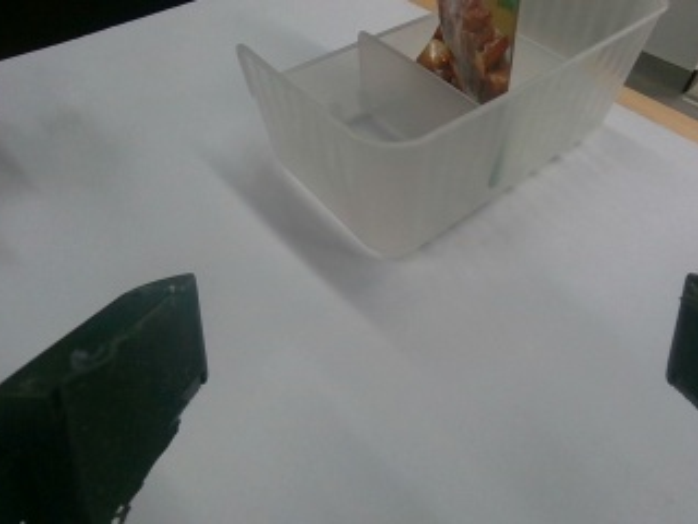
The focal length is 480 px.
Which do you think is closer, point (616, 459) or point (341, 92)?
point (616, 459)

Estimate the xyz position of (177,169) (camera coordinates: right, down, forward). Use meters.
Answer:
(-0.115, -0.063, 0.334)

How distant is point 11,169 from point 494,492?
1.196 feet

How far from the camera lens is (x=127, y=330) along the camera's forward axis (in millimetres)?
69

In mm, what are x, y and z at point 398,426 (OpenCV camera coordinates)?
(23, 75, 215)

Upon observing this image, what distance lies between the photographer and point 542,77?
221 mm

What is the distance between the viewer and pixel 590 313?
0.242m

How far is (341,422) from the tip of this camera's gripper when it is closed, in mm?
128

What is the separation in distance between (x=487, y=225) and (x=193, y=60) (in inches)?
11.80

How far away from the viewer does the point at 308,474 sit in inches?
8.11

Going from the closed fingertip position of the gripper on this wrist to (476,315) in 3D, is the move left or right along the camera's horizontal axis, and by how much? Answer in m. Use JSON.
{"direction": "right", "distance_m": 0.048}

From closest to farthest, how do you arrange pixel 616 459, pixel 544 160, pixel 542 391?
pixel 616 459, pixel 542 391, pixel 544 160

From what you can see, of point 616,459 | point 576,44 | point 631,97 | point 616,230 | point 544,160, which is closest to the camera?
point 616,459

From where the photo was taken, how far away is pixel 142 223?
1.001ft

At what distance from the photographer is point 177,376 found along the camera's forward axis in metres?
0.081

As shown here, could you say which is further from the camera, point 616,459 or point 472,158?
point 472,158

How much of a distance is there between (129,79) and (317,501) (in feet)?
1.198

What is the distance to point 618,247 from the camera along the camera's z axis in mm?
268

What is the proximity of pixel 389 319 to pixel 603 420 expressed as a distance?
0.113m

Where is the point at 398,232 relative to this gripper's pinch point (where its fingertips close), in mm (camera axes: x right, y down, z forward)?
(7, -22, 139)

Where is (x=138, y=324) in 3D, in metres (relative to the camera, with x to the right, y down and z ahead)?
(-0.030, 0.009, 0.071)

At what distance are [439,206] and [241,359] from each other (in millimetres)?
128

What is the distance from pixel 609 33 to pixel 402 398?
28.4 cm

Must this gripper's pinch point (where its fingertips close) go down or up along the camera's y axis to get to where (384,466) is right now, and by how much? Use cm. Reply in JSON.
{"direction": "down", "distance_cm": 8.2}

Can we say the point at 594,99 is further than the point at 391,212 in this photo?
Yes

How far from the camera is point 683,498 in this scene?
18.6cm

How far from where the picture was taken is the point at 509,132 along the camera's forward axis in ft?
0.784
